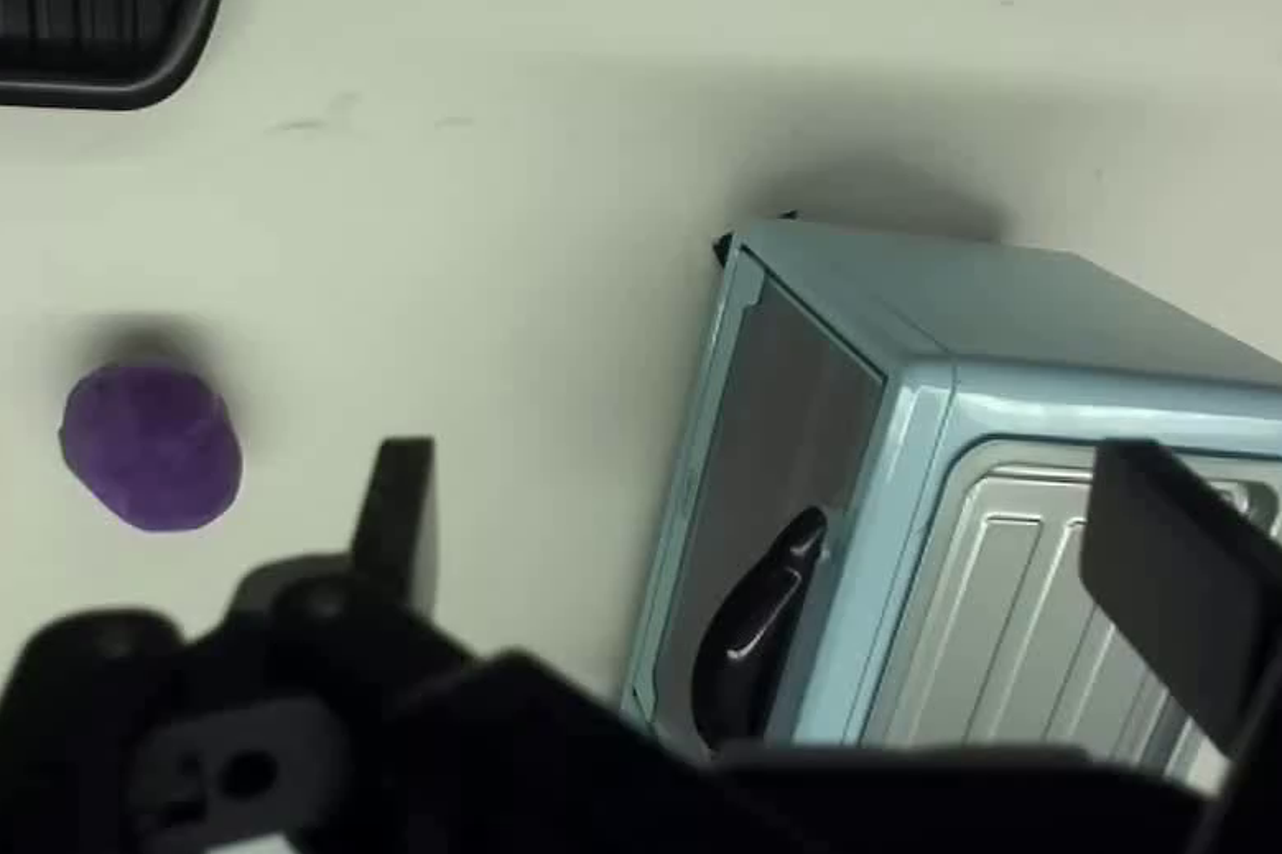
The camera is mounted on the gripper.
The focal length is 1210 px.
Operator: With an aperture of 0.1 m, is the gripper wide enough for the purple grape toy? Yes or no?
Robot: yes
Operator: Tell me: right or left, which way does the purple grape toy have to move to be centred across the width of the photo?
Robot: right
